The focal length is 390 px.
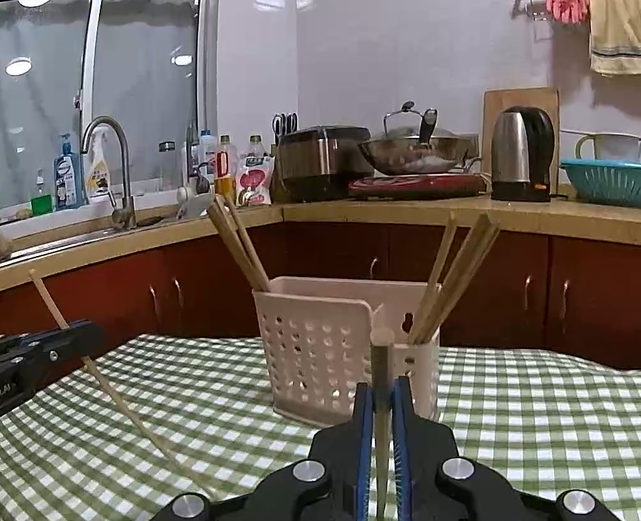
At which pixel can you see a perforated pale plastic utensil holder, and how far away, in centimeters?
(315, 358), 37.2 centimeters

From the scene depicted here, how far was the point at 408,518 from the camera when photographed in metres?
0.060

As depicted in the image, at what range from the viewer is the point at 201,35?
5.031 feet

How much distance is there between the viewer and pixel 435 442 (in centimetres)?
8.3

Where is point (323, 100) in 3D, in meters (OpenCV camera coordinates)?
(-0.004, -0.728, 1.680)

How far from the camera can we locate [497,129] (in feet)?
2.742

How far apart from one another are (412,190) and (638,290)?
1.875ft

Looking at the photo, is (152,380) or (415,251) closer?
(152,380)

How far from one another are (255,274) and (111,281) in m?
0.558

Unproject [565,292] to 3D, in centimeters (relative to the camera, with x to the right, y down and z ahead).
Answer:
(42.2, 4.9, 58.2)

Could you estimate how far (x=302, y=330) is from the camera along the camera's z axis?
37.1 centimetres

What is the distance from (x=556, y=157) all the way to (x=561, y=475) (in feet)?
3.314

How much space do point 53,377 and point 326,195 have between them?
2.923 feet

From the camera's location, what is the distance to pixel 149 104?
4.916 ft

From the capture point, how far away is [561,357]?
479mm

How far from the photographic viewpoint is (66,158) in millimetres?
1121

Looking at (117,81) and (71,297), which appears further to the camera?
(117,81)

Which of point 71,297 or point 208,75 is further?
point 208,75
